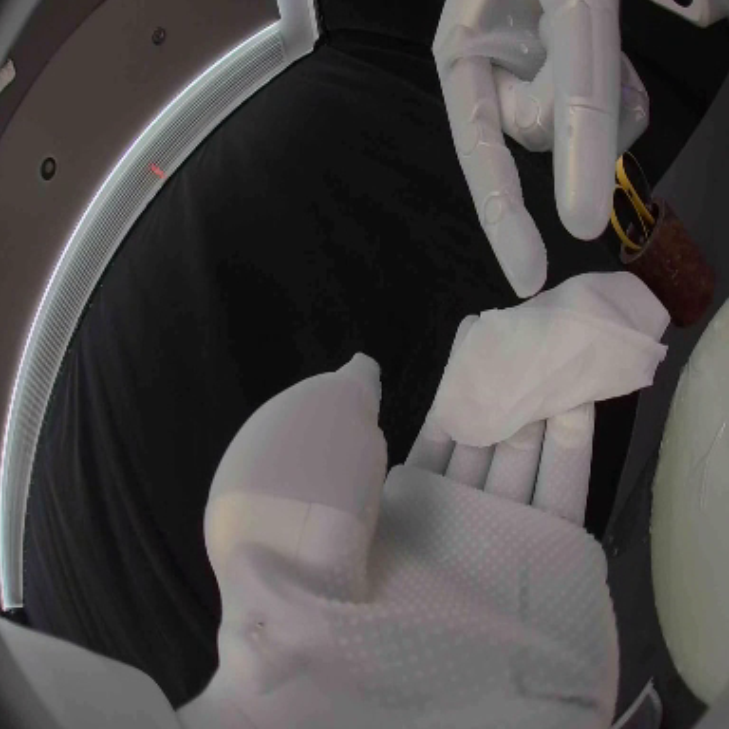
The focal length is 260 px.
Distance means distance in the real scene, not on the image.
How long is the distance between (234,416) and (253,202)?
0.559 m

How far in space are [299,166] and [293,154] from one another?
0.066 m

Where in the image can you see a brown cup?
(676, 268)

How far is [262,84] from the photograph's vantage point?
92.3 cm

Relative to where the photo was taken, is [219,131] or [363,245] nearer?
[363,245]

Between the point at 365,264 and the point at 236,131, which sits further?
the point at 236,131

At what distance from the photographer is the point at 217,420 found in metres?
0.623

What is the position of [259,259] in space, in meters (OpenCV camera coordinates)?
(-0.313, -0.244, 0.706)

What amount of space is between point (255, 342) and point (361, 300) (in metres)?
0.293

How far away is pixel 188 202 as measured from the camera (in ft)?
2.692

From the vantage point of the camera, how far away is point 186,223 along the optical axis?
2.612 feet

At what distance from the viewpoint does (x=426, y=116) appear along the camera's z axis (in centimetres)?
73.2

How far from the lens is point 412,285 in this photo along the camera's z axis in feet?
2.016

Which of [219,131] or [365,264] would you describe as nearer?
[365,264]

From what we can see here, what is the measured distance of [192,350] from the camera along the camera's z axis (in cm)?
67.8

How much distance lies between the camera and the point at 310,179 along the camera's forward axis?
2.439 feet

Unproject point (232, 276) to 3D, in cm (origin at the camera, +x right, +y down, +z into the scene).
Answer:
(-40.0, -20.8, 70.9)

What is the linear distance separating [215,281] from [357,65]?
0.977 metres
